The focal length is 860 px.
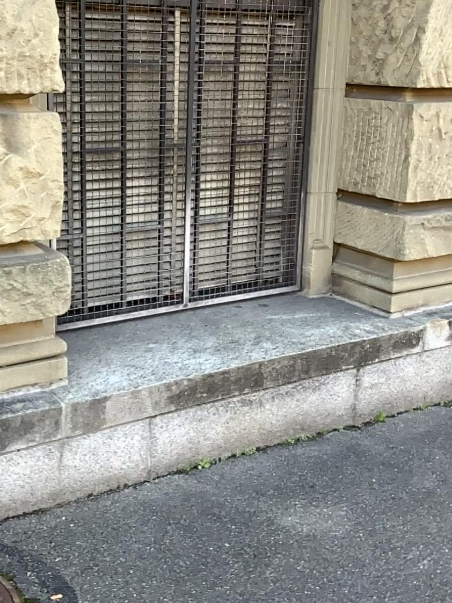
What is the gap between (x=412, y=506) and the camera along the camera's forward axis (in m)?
3.31

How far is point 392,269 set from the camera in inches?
162

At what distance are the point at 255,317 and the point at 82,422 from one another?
3.93 feet

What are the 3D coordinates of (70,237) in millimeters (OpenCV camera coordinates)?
(-674, -279, 3671)

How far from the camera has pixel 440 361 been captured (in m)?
4.11

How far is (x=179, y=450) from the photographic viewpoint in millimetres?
3357

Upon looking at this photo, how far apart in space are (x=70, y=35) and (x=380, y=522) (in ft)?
7.33

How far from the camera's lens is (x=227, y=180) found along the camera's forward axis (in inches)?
161

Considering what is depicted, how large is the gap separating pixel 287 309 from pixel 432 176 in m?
0.92

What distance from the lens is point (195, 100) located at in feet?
12.6

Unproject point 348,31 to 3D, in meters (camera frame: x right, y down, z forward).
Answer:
(0.56, -1.24, 3.90)

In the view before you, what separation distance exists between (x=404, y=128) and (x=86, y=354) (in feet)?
5.80

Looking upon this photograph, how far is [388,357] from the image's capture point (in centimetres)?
399

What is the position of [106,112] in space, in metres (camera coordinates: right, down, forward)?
(-0.51, -0.82, 3.63)

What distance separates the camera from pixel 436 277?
4228 mm

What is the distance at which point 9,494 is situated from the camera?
117 inches
